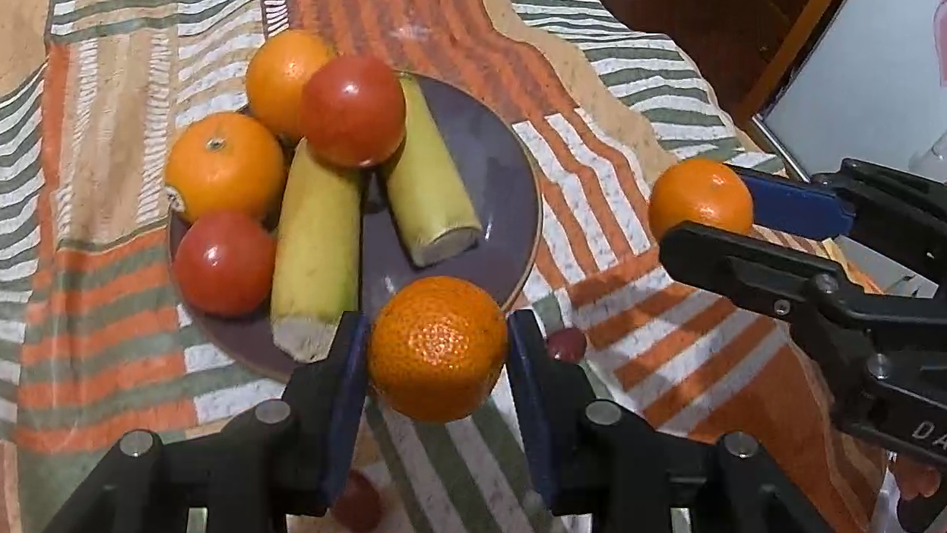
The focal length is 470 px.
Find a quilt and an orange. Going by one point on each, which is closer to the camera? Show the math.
Quilt: at (121, 80), depth ≈ 27.4 cm
Orange: at (438, 348), depth ≈ 10.2 cm
Compare the depths: 10.2 < 27.4
Answer: orange
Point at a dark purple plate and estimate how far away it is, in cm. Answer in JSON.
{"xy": [501, 172], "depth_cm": 24.7}
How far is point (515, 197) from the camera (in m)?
0.24
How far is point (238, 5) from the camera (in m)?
0.32
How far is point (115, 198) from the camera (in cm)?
23.6
